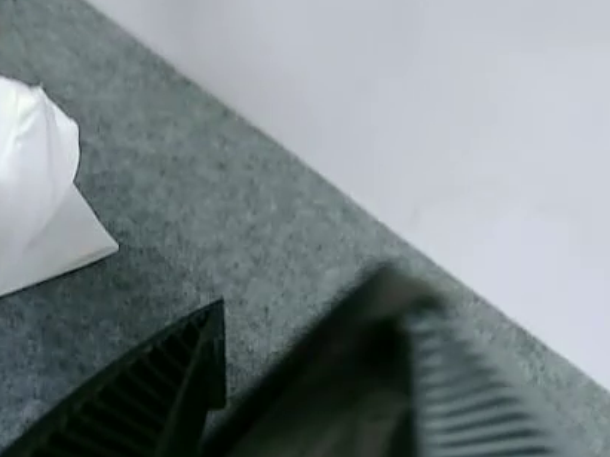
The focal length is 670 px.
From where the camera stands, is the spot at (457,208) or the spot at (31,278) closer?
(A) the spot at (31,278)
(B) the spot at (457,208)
A
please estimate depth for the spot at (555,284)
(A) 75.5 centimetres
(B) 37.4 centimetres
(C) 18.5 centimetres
B
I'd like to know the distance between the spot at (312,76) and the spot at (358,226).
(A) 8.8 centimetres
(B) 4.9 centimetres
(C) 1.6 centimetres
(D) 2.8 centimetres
A
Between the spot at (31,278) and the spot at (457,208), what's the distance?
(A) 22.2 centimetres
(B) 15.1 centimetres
A
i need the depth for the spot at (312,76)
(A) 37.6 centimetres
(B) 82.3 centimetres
A
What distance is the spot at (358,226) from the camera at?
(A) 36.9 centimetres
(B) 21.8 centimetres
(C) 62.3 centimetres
A
